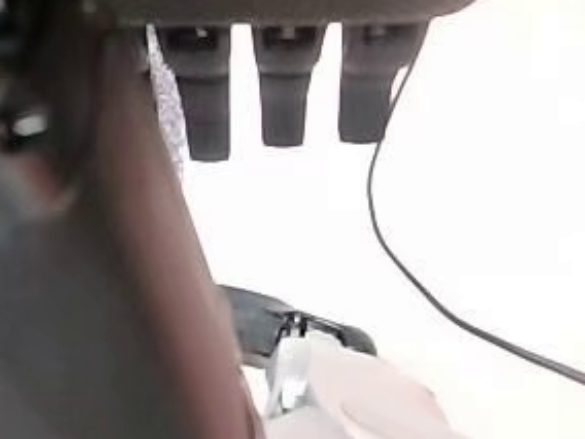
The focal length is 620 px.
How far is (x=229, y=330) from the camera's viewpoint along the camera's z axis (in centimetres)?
8.6

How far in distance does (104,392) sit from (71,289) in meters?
0.014

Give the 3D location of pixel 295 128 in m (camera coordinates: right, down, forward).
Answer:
(0.001, -0.023, 0.156)

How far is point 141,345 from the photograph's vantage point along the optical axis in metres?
0.065

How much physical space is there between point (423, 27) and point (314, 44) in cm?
2.0

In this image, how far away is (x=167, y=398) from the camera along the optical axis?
7.0 centimetres

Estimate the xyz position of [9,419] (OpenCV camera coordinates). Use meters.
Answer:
(-0.029, 0.021, 0.061)

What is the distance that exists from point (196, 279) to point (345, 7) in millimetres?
35

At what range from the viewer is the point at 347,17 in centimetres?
6.8

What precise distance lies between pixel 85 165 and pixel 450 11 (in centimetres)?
4.3

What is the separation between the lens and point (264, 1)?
6.1cm

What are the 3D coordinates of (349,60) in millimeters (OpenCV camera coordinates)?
(11, -30, 118)

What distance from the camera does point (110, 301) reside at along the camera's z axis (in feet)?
0.198

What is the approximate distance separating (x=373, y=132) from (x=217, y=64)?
0.050 m

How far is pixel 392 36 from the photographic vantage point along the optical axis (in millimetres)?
105

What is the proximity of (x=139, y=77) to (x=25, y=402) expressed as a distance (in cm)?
3.6

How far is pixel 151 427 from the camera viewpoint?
7.0 centimetres

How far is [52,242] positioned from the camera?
0.177 ft
